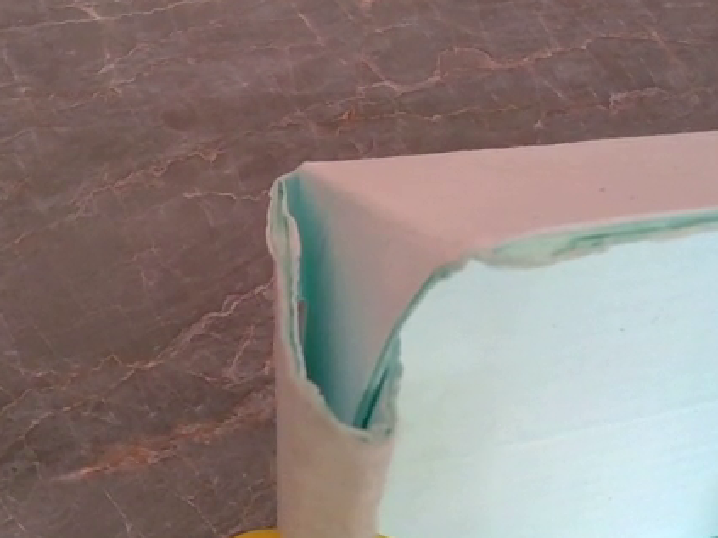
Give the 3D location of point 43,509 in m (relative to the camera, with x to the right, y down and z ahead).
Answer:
(-0.102, 0.078, 0.202)

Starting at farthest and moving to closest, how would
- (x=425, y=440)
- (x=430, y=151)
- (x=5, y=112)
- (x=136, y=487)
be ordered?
1. (x=430, y=151)
2. (x=5, y=112)
3. (x=136, y=487)
4. (x=425, y=440)

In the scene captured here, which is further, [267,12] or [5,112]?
[267,12]

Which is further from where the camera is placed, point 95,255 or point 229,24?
point 229,24

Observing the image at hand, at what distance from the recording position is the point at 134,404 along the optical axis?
0.741 ft

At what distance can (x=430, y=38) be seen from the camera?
1.158 ft

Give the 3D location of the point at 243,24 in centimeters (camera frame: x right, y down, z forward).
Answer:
(-5.6, -11.8, 32.7)

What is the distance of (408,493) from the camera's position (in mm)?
103

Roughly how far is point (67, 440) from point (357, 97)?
0.654 feet

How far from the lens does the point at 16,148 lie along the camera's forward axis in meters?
0.26

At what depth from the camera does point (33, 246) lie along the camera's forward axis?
245 millimetres

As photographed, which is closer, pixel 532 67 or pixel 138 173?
pixel 138 173

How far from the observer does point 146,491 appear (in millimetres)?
213

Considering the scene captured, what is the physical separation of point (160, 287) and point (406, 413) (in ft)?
0.58

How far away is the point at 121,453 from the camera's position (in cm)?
21.7

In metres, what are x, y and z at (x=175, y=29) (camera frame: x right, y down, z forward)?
(-0.086, -0.112, 0.315)

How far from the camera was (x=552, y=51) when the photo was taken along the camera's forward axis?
0.37 metres

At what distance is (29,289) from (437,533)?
0.618ft

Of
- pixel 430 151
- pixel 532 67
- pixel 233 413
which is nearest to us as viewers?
pixel 233 413

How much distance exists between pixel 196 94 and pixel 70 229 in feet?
0.29

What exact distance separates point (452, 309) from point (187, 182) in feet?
0.69

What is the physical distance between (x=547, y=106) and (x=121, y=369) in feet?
0.80

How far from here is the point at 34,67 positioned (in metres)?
0.29
